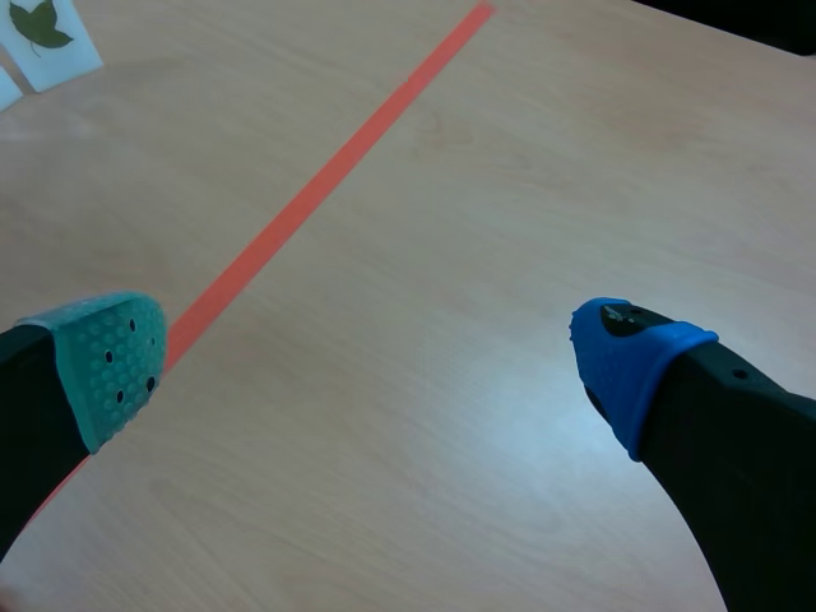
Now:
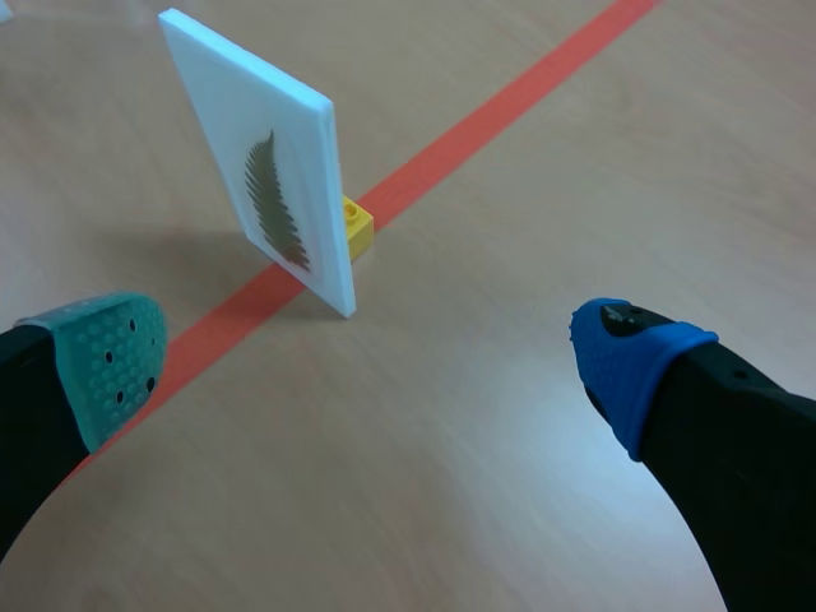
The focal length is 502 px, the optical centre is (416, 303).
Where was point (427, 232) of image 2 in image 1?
[323, 233]
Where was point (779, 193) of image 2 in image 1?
[545, 166]
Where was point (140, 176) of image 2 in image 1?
[116, 234]
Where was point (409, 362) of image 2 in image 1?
[327, 312]
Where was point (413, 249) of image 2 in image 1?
[316, 245]
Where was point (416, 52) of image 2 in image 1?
[293, 117]
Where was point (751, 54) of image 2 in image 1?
[519, 80]
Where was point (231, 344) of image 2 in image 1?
[208, 326]
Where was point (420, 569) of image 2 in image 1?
[356, 425]
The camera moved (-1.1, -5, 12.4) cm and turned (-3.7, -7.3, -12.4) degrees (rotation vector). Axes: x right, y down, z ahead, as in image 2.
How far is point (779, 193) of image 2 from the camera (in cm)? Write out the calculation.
Match in image 1: (545, 166)
Lens distortion: small
Corrected for the turn = (545, 166) rotated by (3.7, 7.3, 12.4) degrees = (651, 164)
Disparity in x = 651 - 779 = -128 px
Pixels from centre = 651 - 416 = 235 px
Depth = (focal length * move right - pixels from centre * move ahead) / disparity = (502 * (-1.1) - 235 * 12.4) / (-128) = (-552.2 - 2914) / (-128) = -3466.2 / (-128) = 27.1 cm
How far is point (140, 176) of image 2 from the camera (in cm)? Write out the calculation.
Match in image 1: (116, 234)
Lens distortion: small
Corrected for the turn = (116, 234) rotated by (3.7, 7.3, 12.4) degrees = (217, 153)
Disparity in x = 217 - 140 = 77 px
Pixels from centre = 217 - 416 = -199 px
Depth = (focal length * move right - pixels from centre * move ahead) / disparity = (502 * (-1.1) - (-199) * 12.4) / 77 = (-552.2 - (-2467.6)) / 77 = 1915.4 / 77 = 24.9 cm
